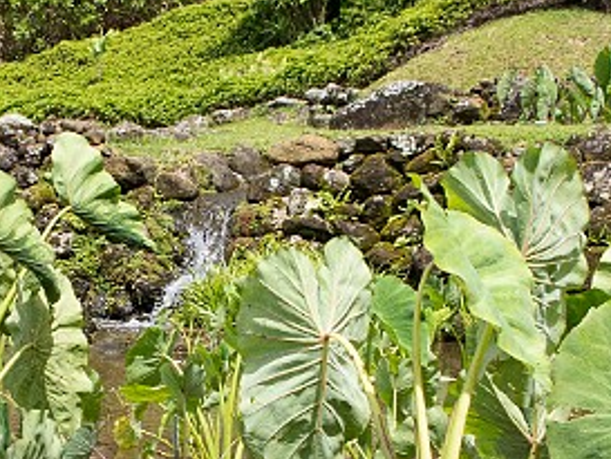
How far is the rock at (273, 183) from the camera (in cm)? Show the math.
Edge pixels: (246, 188), (301, 175)
Real size ≈ 36.7 cm
Size in the image = √((301 − 246)² + (188 − 175)²) = 57 px
Focal length ≈ 1560 px
Distance = focal length × real size / size in the image = 1560 × 36.7 / 57 = 1004.4 cm
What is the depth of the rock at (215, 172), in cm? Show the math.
Edge pixels: (200, 152), (229, 191)
Real size ≈ 33.1 cm
Size in the image = √((229 − 200)² + (191 − 152)²) = 49 px
Distance = focal length × real size / size in the image = 1560 × 33.1 / 49 = 1053.8 cm
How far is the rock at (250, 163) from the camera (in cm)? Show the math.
Edge pixels: (232, 170), (261, 152)
Real size ≈ 24.0 cm
Size in the image = √((261 − 232)² + (170 − 152)²) = 34 px
Distance = focal length × real size / size in the image = 1560 × 24.0 / 34 = 1101.2 cm
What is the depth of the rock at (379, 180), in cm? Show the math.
Edge pixels: (350, 177), (401, 177)
Real size ≈ 33.1 cm
Size in the image = 401 − 350 = 51 px
Distance = focal length × real size / size in the image = 1560 × 33.1 / 51 = 1012.5 cm
